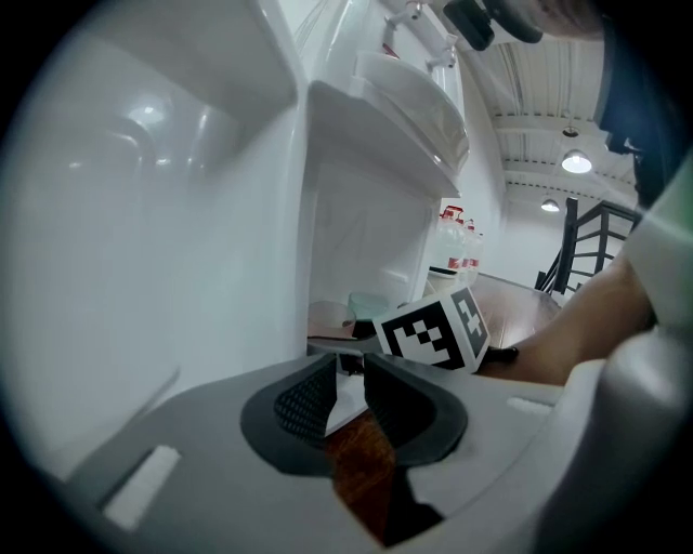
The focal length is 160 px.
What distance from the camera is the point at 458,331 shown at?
0.097m

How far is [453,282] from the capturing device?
0.608m

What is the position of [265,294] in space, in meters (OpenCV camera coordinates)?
(-0.053, 0.012, 0.096)

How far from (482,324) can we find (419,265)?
0.191m

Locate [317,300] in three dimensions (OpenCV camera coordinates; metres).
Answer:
(-0.073, 0.055, 0.363)

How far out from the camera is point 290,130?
0.234 ft

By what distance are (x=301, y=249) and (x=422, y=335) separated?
117mm

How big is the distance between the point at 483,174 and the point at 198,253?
2.927 meters

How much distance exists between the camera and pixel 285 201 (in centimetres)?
8.7

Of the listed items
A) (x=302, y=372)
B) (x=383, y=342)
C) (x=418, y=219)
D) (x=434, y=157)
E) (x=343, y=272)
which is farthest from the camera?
(x=343, y=272)

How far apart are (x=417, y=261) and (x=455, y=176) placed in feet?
0.534

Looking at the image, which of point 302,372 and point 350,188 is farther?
point 350,188

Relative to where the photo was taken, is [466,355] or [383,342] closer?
[466,355]

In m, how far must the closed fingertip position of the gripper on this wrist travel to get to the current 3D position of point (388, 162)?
0.199

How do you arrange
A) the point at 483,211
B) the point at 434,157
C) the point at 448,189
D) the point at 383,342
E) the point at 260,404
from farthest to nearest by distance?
the point at 483,211
the point at 448,189
the point at 434,157
the point at 383,342
the point at 260,404

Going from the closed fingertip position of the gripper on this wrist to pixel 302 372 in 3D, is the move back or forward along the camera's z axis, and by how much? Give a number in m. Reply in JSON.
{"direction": "back", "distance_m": 0.032}

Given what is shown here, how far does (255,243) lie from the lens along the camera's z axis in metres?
0.083

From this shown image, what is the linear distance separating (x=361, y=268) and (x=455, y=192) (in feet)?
0.841

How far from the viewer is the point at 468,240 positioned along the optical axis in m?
0.940

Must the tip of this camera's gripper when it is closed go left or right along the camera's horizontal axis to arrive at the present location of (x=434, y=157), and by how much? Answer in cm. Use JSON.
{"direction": "right", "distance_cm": 9.2}

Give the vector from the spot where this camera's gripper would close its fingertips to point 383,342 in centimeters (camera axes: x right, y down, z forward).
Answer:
(2.0, 0.1, 1.6)

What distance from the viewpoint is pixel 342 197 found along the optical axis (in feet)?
1.061

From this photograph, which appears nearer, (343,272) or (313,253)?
(313,253)

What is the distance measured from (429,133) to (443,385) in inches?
8.48

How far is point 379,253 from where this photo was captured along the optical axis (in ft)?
1.170

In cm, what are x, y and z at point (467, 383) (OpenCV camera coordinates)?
(4.8, 4.5, 5.1)

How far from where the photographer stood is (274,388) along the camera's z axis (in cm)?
6.1
